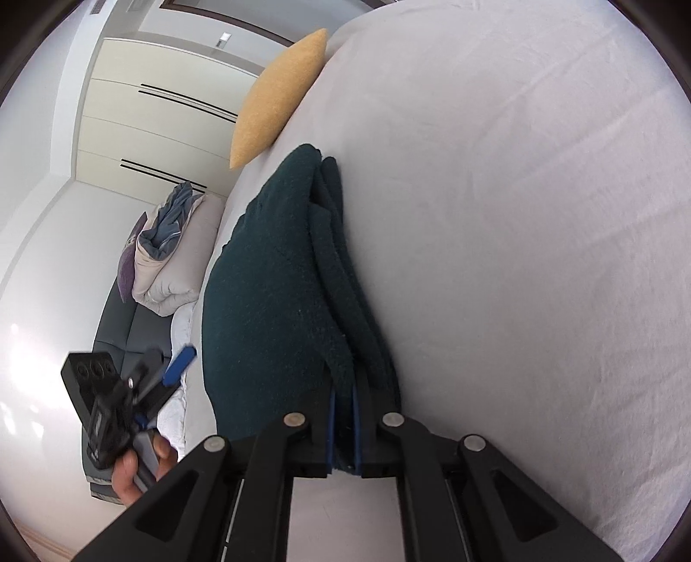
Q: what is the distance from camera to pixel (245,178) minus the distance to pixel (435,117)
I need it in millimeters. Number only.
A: 743
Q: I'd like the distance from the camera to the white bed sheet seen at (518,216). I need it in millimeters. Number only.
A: 74
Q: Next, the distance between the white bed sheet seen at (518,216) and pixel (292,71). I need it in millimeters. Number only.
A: 632
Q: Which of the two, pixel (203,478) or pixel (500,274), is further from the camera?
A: pixel (500,274)
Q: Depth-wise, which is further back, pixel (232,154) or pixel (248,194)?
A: pixel (248,194)
